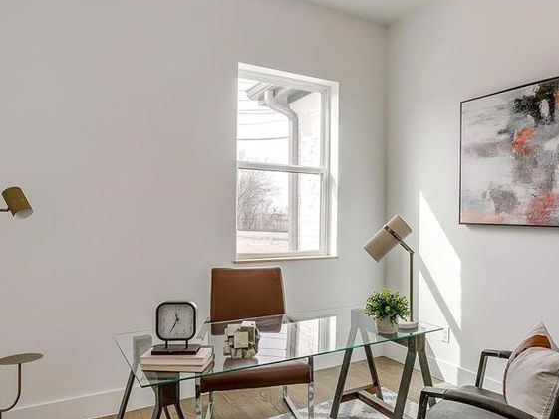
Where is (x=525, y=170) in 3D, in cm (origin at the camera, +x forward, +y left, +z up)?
(273, -150, 24)

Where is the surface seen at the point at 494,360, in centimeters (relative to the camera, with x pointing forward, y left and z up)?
(303, -146, -103)

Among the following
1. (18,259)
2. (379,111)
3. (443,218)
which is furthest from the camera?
(379,111)

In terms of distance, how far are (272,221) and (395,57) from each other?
1.75 m

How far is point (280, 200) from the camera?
12.5 ft

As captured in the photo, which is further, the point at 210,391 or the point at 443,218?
the point at 443,218

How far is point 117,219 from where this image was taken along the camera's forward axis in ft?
10.1

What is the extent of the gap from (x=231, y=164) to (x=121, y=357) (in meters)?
1.45

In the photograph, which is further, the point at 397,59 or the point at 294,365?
the point at 397,59

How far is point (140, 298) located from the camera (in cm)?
314

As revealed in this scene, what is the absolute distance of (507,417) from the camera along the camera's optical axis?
1.43m

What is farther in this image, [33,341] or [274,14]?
[274,14]

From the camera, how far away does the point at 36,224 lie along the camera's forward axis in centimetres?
289

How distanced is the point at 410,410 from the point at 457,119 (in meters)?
2.01

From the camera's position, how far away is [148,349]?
213cm

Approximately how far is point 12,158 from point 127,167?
1.94 ft

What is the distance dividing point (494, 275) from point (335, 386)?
4.50 feet

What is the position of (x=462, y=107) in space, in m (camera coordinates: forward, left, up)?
(3.23, -1.29, 0.72)

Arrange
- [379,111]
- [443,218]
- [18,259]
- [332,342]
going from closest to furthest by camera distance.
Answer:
1. [332,342]
2. [18,259]
3. [443,218]
4. [379,111]

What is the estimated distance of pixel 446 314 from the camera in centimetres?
340

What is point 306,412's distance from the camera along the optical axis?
2.85 metres

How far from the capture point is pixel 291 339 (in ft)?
7.59

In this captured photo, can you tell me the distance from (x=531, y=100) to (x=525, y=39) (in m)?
0.41
